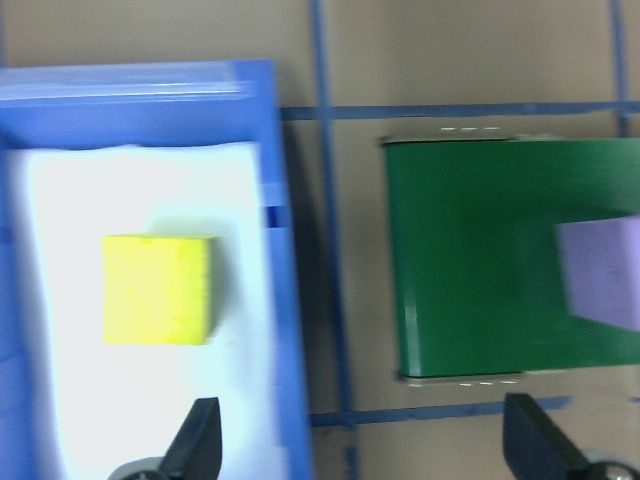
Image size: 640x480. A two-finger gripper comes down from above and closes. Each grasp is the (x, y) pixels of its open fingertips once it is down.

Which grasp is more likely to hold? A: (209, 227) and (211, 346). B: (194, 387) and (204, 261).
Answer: A

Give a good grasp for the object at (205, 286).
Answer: [[97, 292], [234, 271]]

